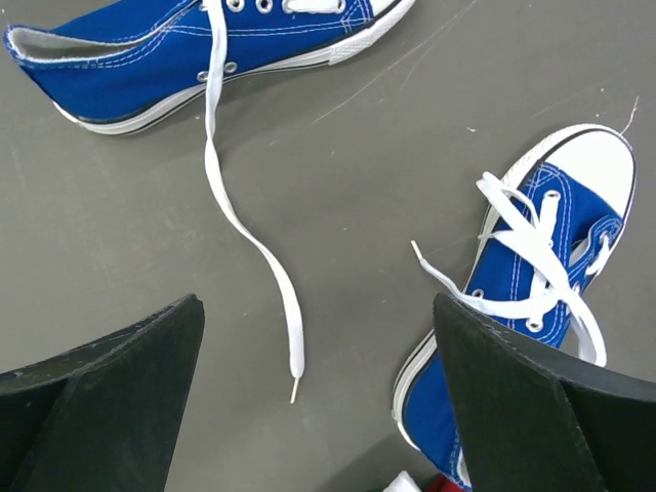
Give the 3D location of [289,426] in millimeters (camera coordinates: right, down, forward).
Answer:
(-26, 121, 272)

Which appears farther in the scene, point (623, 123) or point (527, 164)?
point (623, 123)

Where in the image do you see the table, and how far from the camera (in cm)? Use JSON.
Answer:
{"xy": [410, 155], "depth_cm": 29.4}

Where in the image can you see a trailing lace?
(241, 231)

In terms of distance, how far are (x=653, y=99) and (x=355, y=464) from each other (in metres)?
0.369

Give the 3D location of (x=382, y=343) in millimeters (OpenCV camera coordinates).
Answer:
(39, 67, 284)

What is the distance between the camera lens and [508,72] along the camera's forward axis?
30.8 cm

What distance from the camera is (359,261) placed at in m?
0.285

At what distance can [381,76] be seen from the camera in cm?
29.3

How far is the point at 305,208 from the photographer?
0.924 ft

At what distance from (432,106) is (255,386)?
0.238m

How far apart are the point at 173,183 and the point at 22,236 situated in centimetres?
10.1

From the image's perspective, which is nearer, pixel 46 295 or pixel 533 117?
pixel 46 295

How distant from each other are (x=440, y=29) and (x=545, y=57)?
8.9 cm

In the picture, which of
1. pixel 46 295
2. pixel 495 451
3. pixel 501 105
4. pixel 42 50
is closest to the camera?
pixel 495 451

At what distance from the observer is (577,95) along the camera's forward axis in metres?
0.315

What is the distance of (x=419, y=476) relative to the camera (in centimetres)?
28.2

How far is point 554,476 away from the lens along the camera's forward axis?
0.073 metres

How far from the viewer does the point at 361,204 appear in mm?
287
